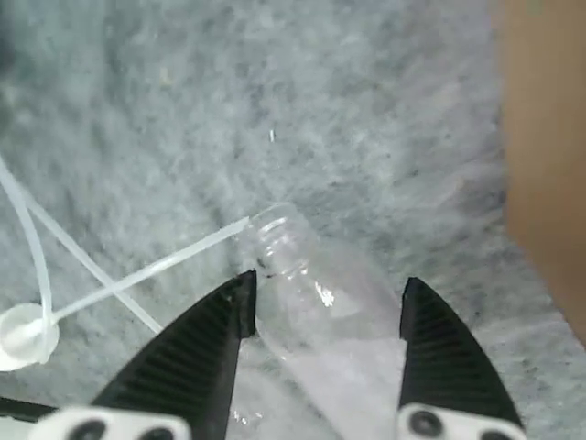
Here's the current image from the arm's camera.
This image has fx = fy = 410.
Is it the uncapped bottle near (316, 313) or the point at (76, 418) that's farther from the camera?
The uncapped bottle near (316, 313).

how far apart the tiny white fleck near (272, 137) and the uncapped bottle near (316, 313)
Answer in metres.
About 0.065 m.

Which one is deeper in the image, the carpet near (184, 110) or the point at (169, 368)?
The carpet near (184, 110).

